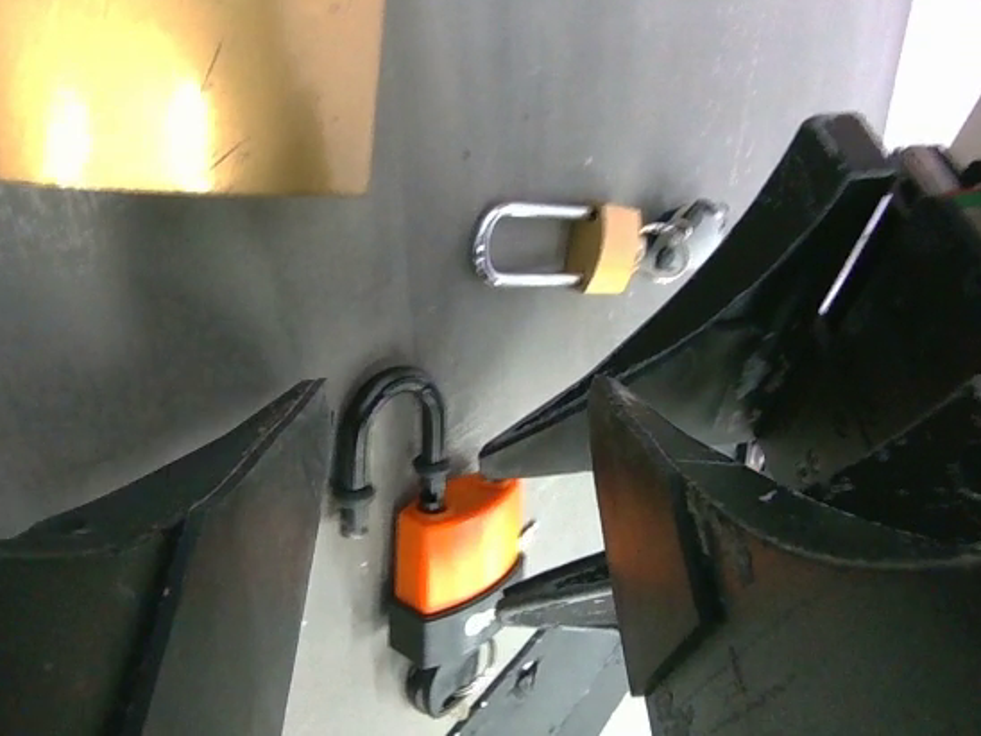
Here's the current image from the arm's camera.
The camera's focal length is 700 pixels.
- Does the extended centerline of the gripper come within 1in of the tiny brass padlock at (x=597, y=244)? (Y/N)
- N
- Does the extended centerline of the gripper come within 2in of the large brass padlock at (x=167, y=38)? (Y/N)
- N
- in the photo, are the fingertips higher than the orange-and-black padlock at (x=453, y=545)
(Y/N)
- Y.
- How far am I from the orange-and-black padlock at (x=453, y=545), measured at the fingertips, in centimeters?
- It's 5.7cm.
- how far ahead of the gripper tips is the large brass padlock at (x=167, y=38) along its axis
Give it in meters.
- Around 0.008m forward.
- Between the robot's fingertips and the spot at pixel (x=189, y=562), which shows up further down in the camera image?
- The spot at pixel (x=189, y=562) is further down in the camera image.
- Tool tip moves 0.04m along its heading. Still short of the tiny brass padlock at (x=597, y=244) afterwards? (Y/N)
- Y
